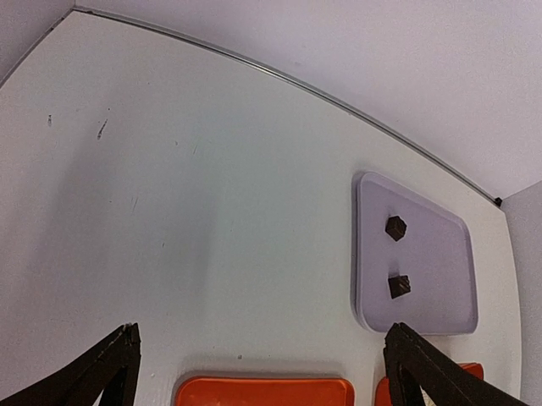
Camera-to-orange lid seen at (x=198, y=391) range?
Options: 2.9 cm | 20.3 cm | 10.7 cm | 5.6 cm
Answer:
20.3 cm
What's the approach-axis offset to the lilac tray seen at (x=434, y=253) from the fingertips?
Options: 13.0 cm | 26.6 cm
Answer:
26.6 cm
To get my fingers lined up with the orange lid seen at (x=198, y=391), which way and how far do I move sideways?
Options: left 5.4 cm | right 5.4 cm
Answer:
left 5.4 cm
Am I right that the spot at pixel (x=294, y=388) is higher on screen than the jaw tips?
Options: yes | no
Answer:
no
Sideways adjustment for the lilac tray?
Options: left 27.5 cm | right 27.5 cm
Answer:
right 27.5 cm
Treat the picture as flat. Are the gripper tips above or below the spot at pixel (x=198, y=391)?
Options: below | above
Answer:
above
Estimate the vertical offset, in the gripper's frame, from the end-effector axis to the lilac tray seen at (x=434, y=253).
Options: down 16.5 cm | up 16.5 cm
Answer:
down 16.5 cm
